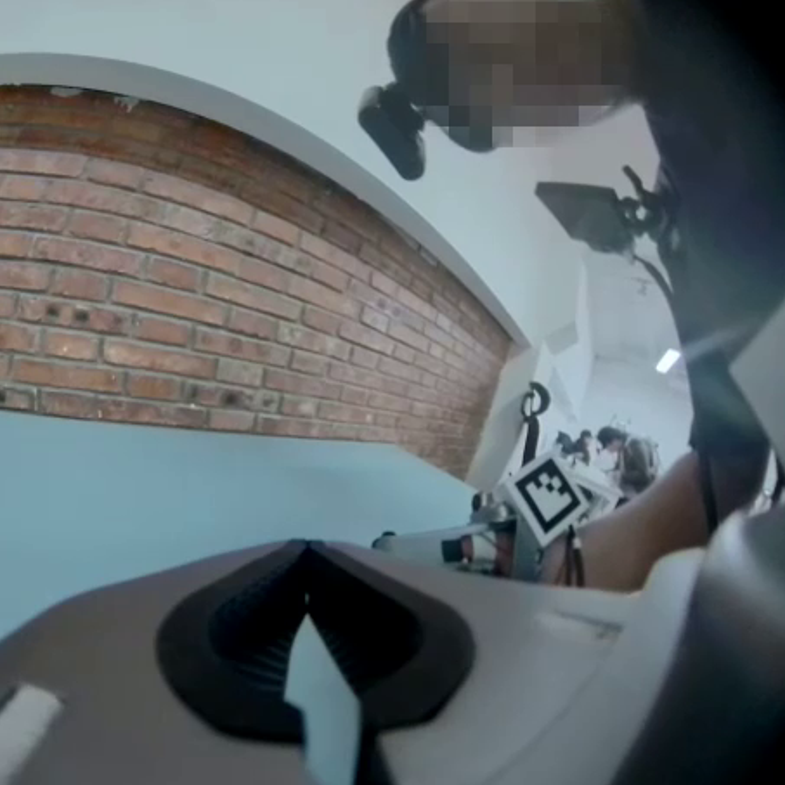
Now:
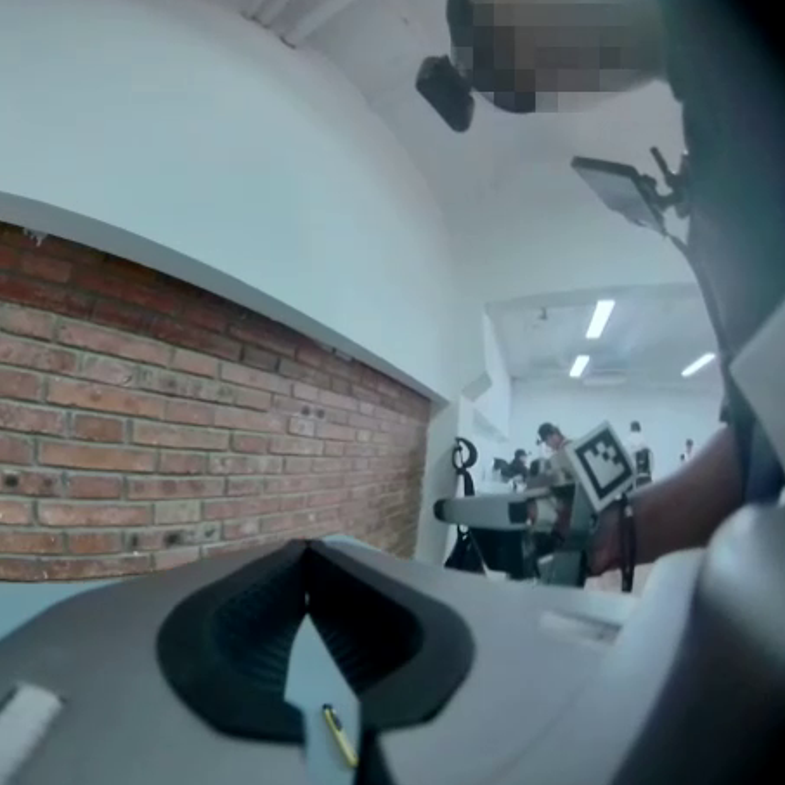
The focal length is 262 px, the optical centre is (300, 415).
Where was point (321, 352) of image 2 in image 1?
[405, 247]
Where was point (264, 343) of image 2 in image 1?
[347, 223]
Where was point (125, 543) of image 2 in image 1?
[184, 393]
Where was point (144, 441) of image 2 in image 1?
[217, 294]
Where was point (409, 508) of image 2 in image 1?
[465, 447]
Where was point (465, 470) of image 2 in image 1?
[533, 418]
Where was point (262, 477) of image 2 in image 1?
[328, 359]
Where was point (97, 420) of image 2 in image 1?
[174, 266]
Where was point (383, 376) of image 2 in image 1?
[467, 295]
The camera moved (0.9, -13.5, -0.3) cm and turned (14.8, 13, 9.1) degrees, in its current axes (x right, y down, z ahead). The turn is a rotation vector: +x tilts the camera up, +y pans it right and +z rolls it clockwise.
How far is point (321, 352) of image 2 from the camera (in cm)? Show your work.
Same point in image 1: (405, 247)
Lens distortion: too large to triangulate
Depth by eye ≈ 86.6 cm
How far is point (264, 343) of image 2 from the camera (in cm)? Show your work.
Same point in image 1: (347, 223)
Lens distortion: too large to triangulate
Depth by eye ≈ 70.1 cm
